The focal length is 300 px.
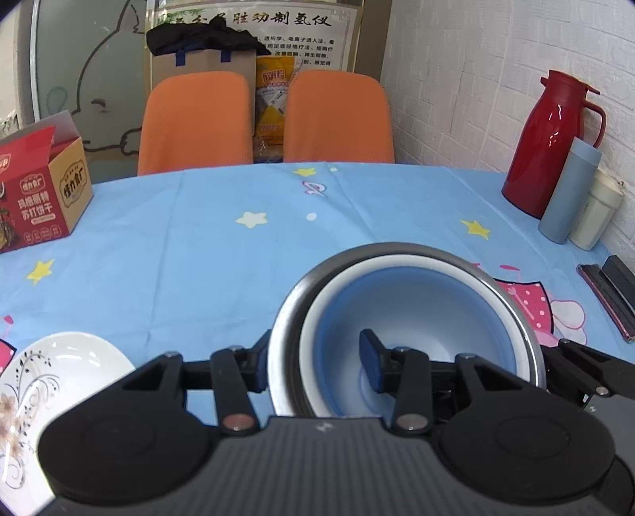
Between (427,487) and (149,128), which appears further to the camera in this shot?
(149,128)

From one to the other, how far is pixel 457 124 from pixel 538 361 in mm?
890

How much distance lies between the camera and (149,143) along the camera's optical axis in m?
0.739

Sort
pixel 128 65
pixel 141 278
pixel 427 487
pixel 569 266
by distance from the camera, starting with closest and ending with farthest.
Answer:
pixel 427 487 → pixel 141 278 → pixel 569 266 → pixel 128 65

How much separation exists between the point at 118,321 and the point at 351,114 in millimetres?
910

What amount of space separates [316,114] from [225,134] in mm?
296

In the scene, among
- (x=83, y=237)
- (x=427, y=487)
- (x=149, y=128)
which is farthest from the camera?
(x=149, y=128)

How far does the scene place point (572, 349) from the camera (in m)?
0.122

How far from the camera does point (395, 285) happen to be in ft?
0.533

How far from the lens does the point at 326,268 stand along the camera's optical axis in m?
0.152

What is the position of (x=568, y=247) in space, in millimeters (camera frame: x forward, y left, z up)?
(403, -433, 30)

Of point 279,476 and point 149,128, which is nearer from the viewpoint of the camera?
point 279,476

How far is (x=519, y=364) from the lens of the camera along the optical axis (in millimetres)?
118

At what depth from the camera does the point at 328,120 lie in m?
0.879

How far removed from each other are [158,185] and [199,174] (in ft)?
0.235

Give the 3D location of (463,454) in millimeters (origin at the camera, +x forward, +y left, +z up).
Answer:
(46, -27, -38)

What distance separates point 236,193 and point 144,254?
0.543 feet

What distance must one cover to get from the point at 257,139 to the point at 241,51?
1.263 feet

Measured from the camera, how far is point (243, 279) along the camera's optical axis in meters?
0.276

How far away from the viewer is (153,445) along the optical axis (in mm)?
45

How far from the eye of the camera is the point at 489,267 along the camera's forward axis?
0.330 metres

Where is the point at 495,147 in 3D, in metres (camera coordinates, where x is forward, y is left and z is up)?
(0.666, -0.455, 0.317)
